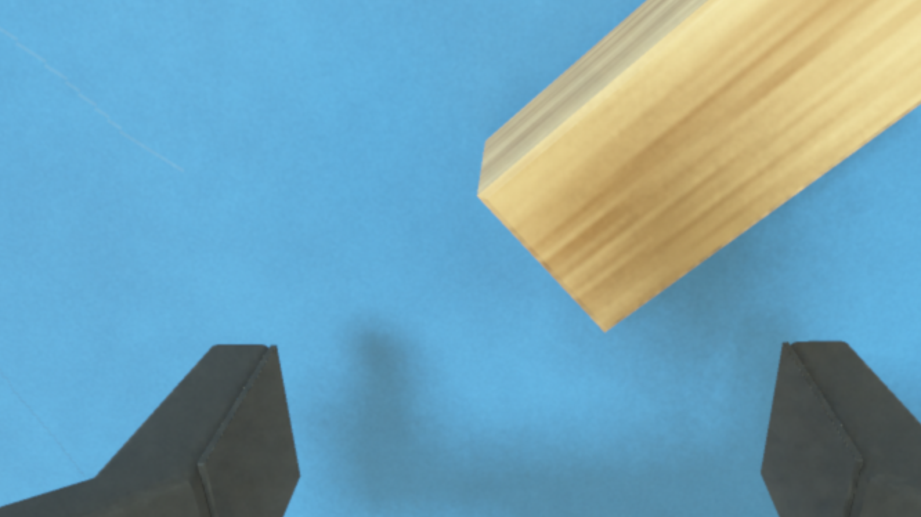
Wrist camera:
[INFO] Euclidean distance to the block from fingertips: 44 millimetres
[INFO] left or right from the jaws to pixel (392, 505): Left
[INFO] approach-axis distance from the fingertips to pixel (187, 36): 39 millimetres
